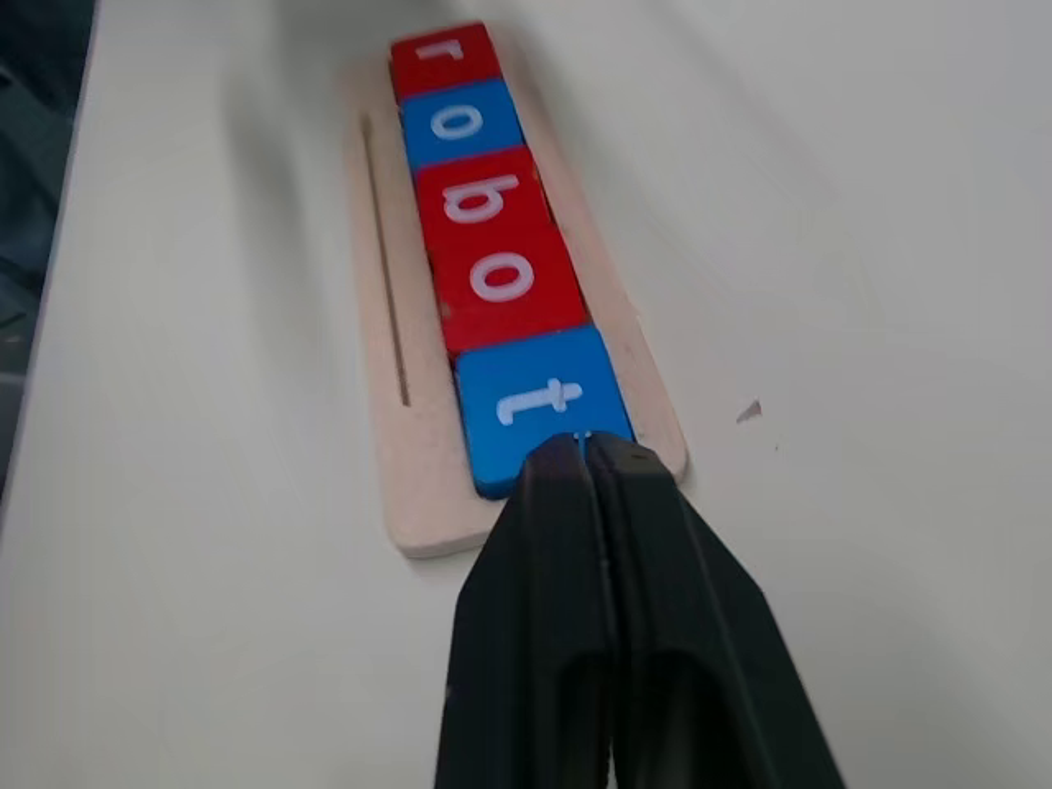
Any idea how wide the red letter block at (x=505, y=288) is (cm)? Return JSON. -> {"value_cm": 3.2}
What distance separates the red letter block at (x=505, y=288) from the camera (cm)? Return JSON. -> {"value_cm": 15.2}
